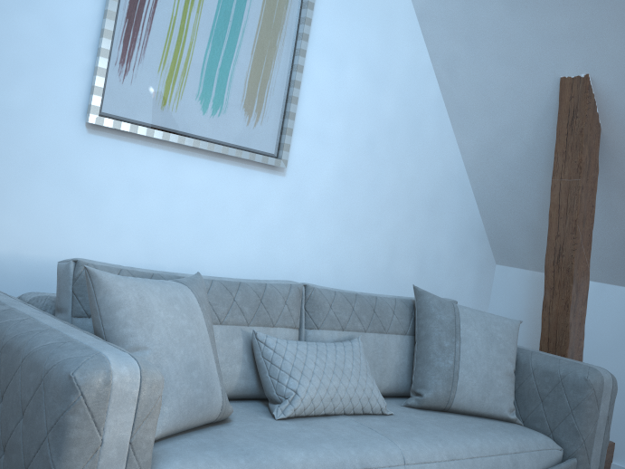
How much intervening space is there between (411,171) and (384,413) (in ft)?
5.38

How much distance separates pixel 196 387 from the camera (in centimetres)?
230

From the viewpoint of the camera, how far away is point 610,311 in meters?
4.22

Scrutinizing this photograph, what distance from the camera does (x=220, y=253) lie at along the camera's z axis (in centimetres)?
351

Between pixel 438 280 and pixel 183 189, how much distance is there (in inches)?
68.2

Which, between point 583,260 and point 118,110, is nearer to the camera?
point 118,110

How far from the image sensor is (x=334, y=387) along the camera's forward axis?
278 cm

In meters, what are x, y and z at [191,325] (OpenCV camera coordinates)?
(-0.36, 0.27, 2.36)

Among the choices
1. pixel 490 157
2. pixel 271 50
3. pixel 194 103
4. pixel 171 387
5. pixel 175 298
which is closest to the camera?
pixel 171 387

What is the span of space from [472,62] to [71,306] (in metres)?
2.47

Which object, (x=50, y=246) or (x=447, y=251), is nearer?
(x=50, y=246)

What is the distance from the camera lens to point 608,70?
11.5 feet

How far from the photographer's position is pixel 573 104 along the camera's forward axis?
3.66 m

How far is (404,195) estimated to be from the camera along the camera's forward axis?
4217mm

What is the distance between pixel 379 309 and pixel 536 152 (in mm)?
1381

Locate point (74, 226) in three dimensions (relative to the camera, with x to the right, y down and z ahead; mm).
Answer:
(-904, -29, 3062)

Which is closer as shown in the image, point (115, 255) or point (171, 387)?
point (171, 387)

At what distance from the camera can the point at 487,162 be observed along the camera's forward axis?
14.3ft

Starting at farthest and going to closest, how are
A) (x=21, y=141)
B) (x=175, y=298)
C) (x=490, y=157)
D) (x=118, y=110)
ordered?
(x=490, y=157)
(x=118, y=110)
(x=21, y=141)
(x=175, y=298)

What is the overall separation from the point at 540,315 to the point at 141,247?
2396 mm

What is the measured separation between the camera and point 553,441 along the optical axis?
3.18 metres

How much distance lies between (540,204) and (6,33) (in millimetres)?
2760

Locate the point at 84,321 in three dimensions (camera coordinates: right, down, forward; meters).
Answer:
(-0.69, 0.26, 2.44)
